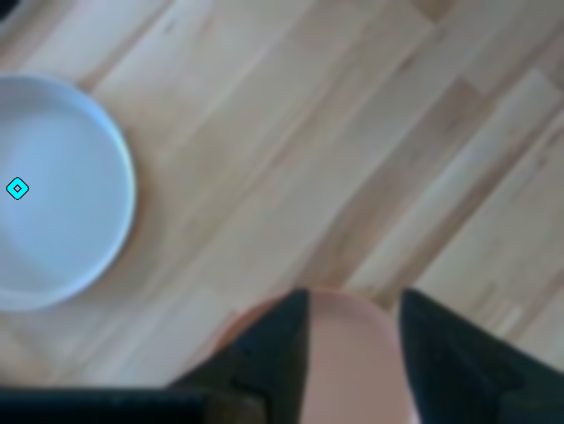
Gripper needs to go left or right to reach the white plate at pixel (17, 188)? Looks like left.
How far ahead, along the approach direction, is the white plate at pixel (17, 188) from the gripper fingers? That'd be 23.8 cm.
